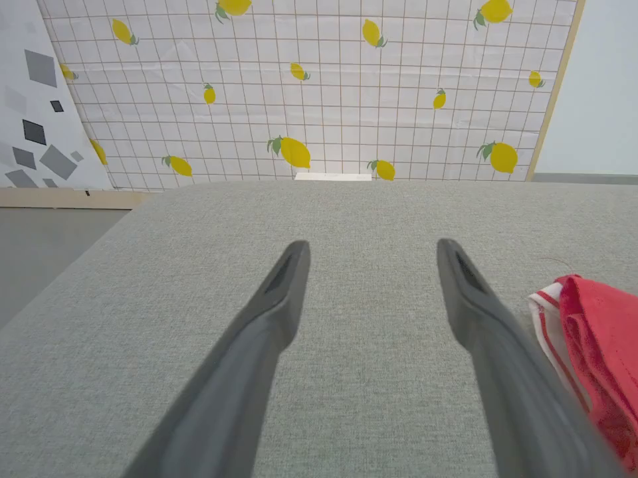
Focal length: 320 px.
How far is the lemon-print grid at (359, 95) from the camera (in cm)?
84.0
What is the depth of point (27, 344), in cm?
22.4
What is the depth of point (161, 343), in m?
0.216
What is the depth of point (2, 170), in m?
0.952
